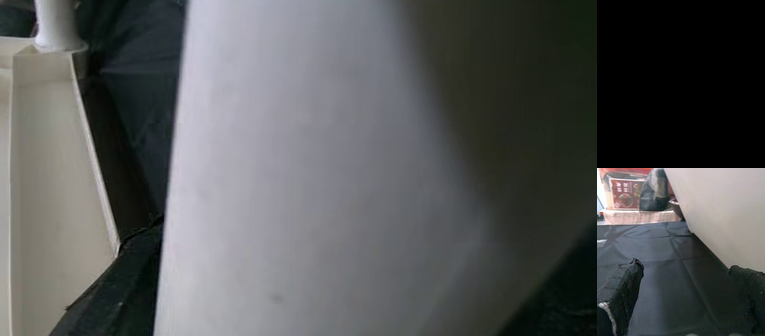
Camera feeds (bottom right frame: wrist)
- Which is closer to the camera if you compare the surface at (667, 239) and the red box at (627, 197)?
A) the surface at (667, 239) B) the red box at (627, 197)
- A
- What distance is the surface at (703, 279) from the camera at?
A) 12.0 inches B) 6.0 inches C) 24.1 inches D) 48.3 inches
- A
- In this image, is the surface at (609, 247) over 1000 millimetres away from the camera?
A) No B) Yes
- A
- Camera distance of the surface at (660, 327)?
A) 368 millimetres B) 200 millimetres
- B
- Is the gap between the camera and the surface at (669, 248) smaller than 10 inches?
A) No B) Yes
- A
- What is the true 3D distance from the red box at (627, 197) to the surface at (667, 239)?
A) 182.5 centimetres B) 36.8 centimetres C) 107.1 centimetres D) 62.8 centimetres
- D
